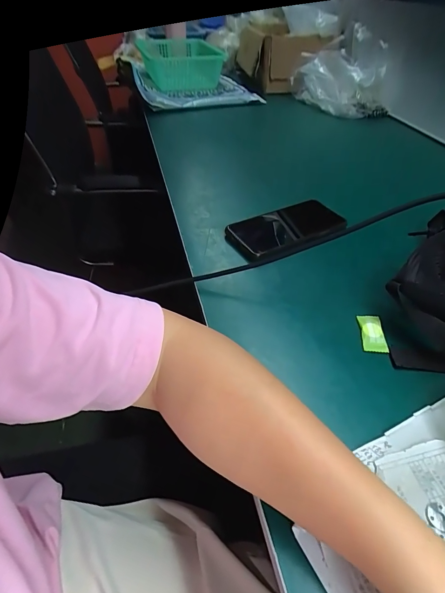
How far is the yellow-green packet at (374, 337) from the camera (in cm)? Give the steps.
Edge pixels: (368, 315), (376, 353)
Real size ≈ 4.0 cm
Apparent size = sqrt((376 - 368)^2 + (353 - 315)^2) = 39 px
Focal length ≈ 330 px
Depth = focal length * real size / apparent size = 330 * 4.0 / 39 = 33.8 cm
